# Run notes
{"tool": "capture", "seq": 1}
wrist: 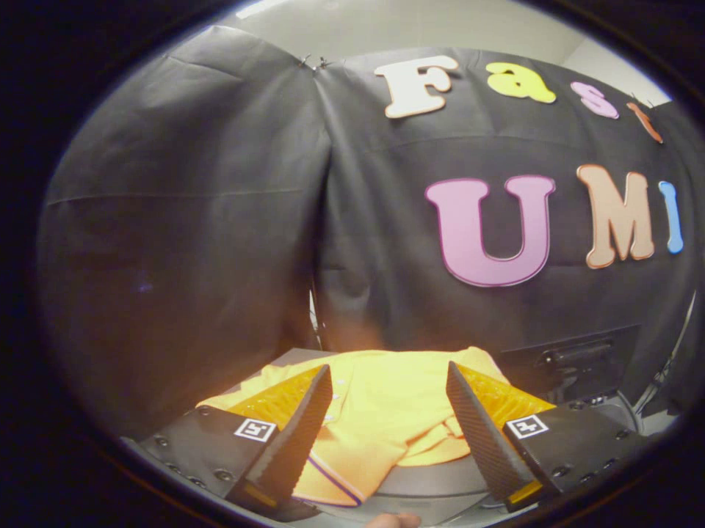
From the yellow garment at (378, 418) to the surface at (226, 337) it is 500 millimeters.
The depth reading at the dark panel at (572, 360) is 268 millimeters.
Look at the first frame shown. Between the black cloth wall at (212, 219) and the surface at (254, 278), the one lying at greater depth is the surface at (254, 278).
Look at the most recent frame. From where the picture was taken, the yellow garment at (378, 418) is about 183 millimeters away.
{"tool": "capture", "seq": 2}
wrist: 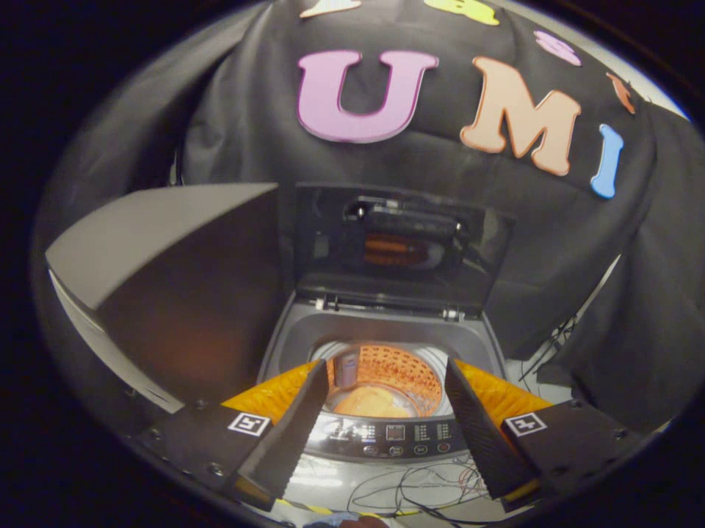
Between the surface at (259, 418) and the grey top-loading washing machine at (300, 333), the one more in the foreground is the surface at (259, 418).
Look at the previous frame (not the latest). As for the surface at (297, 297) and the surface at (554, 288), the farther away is the surface at (297, 297).
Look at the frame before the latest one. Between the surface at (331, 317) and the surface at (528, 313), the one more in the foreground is the surface at (528, 313).
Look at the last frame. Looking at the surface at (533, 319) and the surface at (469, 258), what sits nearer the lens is the surface at (469, 258).
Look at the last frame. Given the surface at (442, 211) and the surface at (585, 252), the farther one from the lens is the surface at (585, 252).
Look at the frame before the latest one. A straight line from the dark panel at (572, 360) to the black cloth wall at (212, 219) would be 848 millimeters long.
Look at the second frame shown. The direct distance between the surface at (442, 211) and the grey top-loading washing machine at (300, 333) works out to 304 millimeters.
